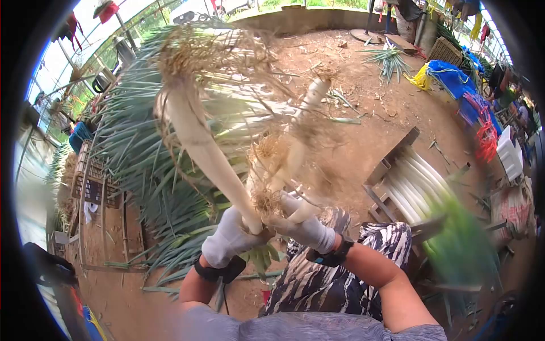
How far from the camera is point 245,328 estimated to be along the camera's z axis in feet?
0.629

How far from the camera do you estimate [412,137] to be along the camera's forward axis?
21.35 inches

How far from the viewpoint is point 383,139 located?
2.952 ft

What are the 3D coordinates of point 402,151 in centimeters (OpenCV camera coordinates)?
(50.7, -10.2, 59.7)

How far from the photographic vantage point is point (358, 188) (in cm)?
82.2

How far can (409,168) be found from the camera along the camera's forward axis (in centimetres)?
58.0

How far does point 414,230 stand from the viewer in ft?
1.713

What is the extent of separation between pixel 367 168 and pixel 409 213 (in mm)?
367

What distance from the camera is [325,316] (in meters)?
0.238

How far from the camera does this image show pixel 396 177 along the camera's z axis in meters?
0.604

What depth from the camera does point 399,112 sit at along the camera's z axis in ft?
3.192

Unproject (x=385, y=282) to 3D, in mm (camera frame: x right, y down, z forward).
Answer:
(194, 197, 238)

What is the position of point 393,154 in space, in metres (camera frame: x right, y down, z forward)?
(0.468, -0.088, 0.611)
